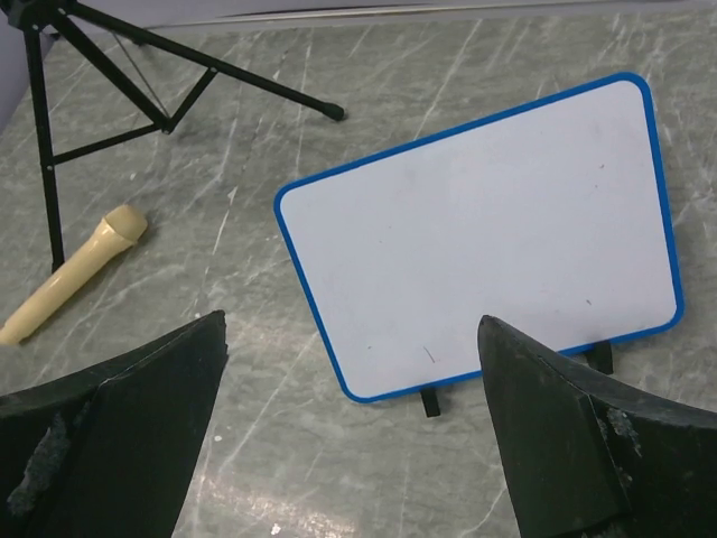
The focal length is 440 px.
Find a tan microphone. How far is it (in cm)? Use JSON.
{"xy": [73, 286], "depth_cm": 55.8}
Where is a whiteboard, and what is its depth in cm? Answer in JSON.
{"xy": [482, 224], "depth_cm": 35.7}
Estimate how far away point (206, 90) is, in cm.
65.7
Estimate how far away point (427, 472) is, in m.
0.397
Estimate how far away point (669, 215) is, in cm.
34.2
